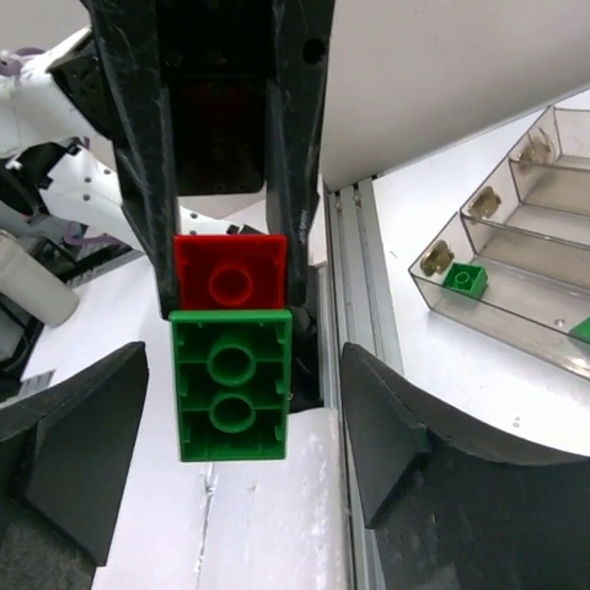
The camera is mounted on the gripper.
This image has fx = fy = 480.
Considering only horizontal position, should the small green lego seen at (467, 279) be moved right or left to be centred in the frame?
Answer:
Left
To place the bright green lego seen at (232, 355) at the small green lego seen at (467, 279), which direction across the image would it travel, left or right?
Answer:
Right
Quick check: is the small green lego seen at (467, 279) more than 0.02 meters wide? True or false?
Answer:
True
